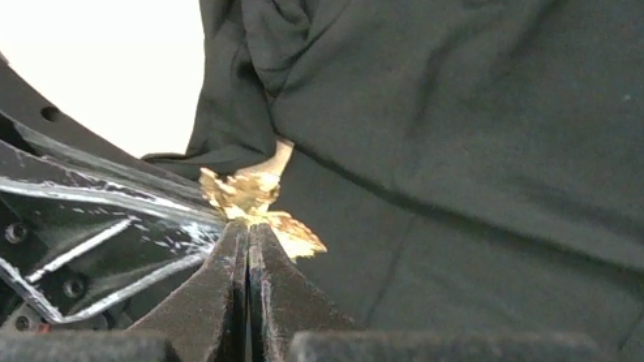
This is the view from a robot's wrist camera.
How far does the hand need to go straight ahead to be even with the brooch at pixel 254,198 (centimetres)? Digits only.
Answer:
2.1
